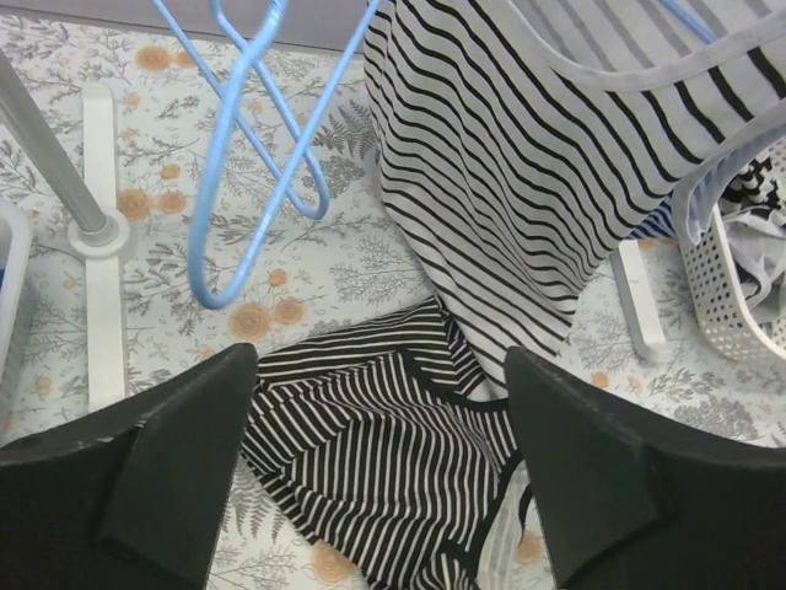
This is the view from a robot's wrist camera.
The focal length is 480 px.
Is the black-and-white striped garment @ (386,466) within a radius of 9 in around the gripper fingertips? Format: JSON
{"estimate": false}
